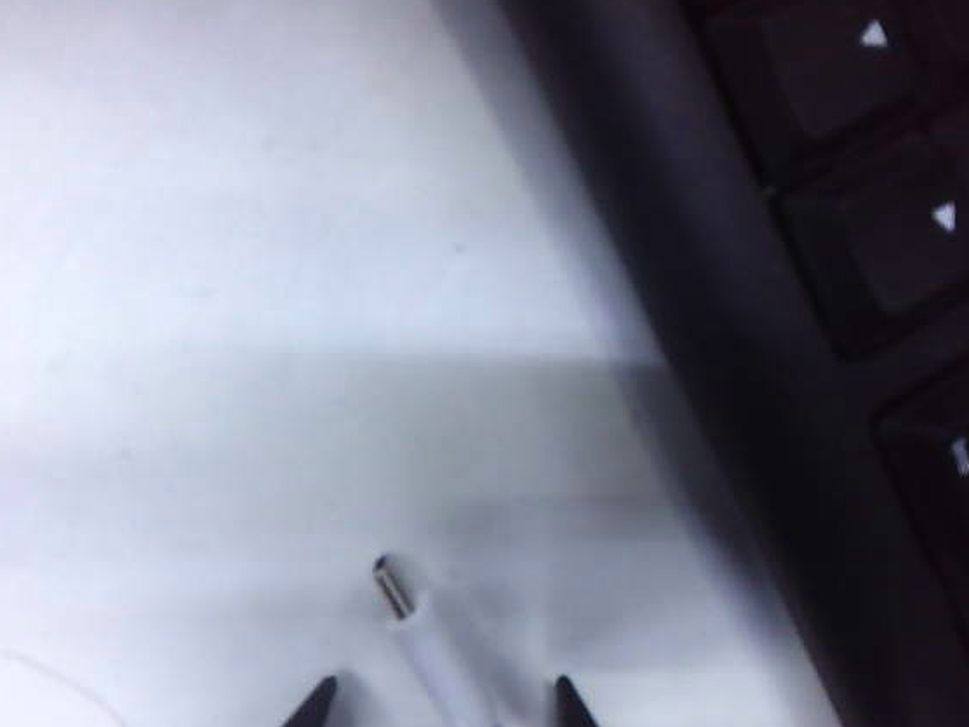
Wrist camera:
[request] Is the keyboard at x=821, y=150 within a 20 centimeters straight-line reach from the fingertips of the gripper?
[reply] Yes.
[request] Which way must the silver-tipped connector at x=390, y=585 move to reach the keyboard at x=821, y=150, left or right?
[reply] Right.
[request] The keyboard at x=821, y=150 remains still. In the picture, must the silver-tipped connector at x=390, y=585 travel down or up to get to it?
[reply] Up.
